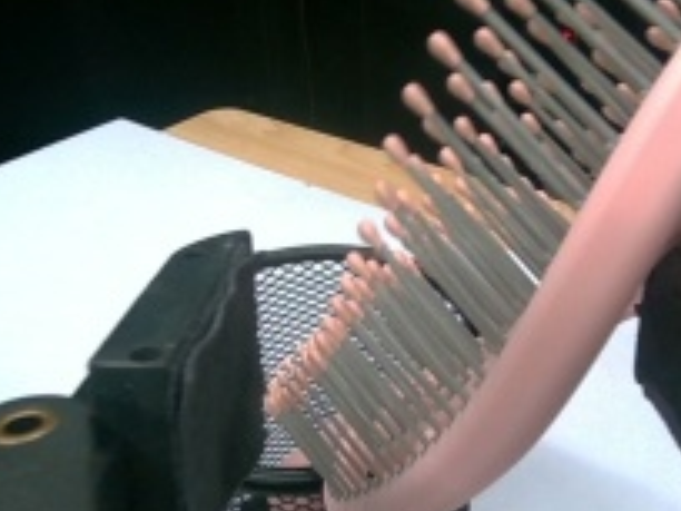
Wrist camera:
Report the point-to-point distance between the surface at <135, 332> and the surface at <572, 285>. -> The distance is about 45 mm.
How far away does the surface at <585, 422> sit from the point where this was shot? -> Roughly 281 mm from the viewpoint.
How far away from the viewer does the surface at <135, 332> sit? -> About 76 mm.
